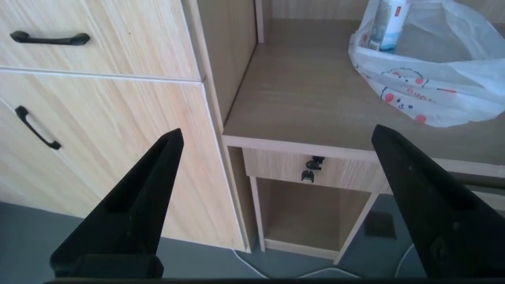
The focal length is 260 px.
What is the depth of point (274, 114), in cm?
49.4
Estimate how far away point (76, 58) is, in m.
0.402
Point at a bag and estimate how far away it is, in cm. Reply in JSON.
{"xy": [442, 71], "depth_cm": 41.0}
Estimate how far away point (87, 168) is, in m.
0.685
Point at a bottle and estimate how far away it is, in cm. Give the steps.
Pixel: (387, 23)
Endpoints: (374, 20), (402, 28)
Apparent span = sqrt((402 - 374)^2 + (28 - 20)^2) = 29 px
True span: about 5.0 cm
Depth = focal length * true span / apparent span = 260 * 5.0 / 29 = 44.8 cm
